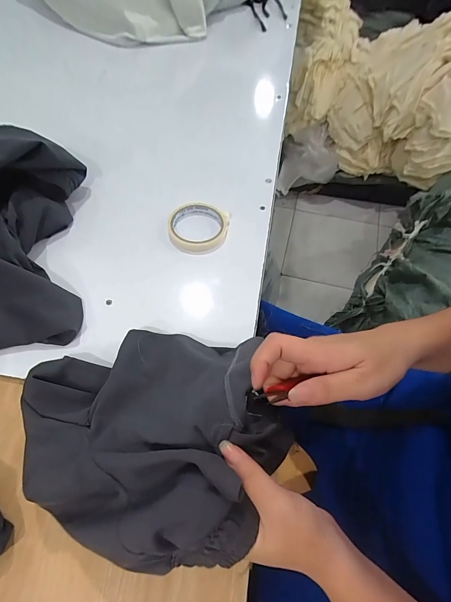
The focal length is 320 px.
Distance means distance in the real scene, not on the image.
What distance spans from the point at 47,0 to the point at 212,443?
1143 mm

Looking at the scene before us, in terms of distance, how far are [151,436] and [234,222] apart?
54.51 inches

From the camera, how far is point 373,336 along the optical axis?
0.920 feet

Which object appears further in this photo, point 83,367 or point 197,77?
point 197,77

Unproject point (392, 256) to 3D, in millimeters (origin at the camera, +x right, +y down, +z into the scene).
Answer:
(540, -129, 1089)

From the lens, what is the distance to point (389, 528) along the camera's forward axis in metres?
0.295

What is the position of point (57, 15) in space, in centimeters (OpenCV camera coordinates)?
(-41.7, -68.5, 86.4)

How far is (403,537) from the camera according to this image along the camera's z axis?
282 mm

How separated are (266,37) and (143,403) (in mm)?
976

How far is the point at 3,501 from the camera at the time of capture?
1.056ft

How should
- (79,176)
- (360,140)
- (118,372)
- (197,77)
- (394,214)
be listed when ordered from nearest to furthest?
(118,372)
(79,176)
(197,77)
(360,140)
(394,214)

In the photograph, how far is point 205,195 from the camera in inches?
60.20

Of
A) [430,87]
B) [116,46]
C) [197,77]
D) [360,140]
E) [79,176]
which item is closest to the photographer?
[79,176]

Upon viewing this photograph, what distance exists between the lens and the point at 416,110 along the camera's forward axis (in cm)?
133.1

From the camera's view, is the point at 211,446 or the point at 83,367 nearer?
the point at 211,446

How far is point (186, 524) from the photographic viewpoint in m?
0.199

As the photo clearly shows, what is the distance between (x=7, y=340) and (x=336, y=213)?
1567 mm

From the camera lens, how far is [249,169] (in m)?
1.374

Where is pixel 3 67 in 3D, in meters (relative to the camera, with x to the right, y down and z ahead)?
(-0.668, -0.679, 1.020)

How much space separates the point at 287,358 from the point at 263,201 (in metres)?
1.350

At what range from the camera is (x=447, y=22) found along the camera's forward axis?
4.350 ft

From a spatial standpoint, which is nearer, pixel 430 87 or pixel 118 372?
pixel 118 372

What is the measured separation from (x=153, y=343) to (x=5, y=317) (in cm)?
20.5
